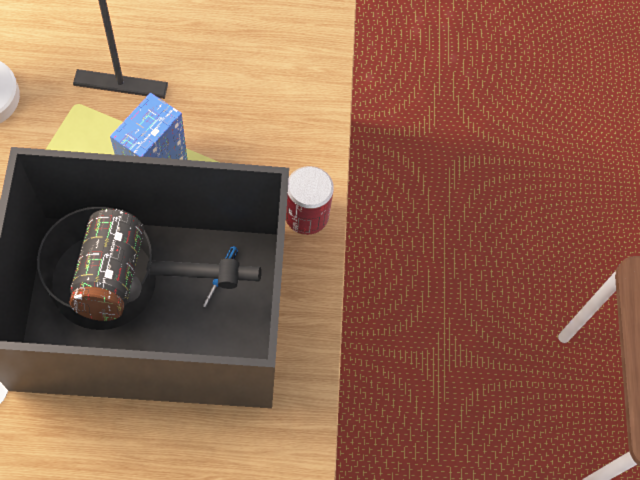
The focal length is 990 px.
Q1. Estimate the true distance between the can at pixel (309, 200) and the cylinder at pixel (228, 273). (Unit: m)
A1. Around 0.18 metres, point to point.

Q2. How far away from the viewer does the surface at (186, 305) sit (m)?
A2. Approximately 1.57 metres.

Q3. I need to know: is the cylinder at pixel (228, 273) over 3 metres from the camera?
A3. no

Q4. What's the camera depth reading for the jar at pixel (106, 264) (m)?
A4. 1.36 metres from the camera.

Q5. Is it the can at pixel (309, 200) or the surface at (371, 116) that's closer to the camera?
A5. The can at pixel (309, 200) is the nearer one.

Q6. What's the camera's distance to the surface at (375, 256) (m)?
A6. That's 2.51 metres.

